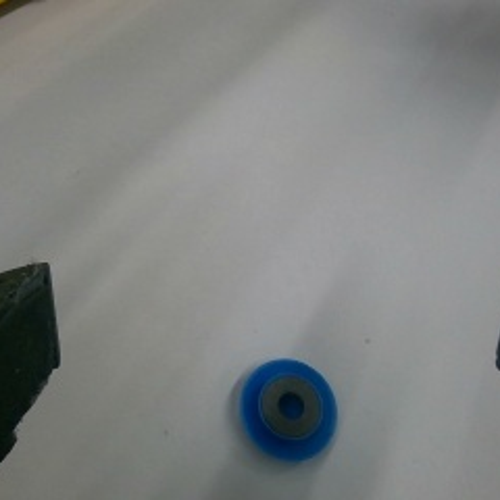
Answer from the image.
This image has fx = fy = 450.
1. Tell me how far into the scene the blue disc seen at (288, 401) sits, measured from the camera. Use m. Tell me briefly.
The depth of the blue disc seen at (288, 401) is 0.137 metres.
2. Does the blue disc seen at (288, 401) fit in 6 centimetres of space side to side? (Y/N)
Y.
